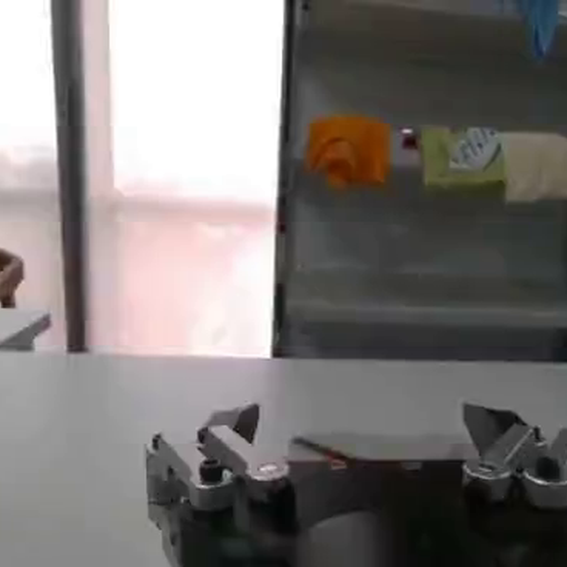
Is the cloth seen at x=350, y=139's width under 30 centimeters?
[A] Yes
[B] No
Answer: [A] Yes
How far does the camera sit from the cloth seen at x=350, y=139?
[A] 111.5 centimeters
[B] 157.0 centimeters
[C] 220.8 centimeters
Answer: [A] 111.5 centimeters
